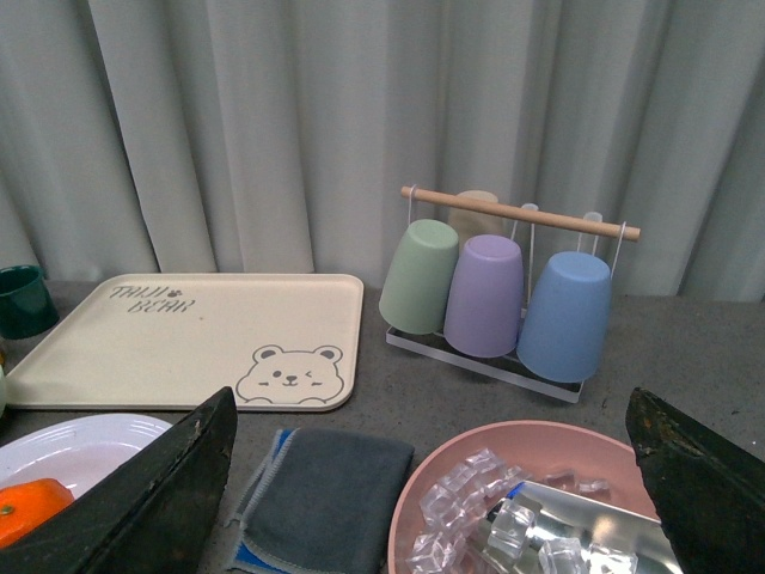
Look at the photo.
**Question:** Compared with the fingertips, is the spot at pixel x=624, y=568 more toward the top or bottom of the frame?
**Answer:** Bottom.

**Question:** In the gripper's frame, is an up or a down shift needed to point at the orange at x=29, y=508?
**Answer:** Down.

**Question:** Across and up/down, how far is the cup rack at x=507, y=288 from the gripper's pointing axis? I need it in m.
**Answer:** 0.107 m to the right, 0.150 m down.

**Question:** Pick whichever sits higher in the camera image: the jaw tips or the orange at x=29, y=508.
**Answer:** The jaw tips.

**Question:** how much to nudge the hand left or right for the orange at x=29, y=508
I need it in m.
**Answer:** 0.259 m to the left.

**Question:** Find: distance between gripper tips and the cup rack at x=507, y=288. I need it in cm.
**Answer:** About 36.3 cm.

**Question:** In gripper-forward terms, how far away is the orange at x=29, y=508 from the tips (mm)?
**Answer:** About 136 mm.

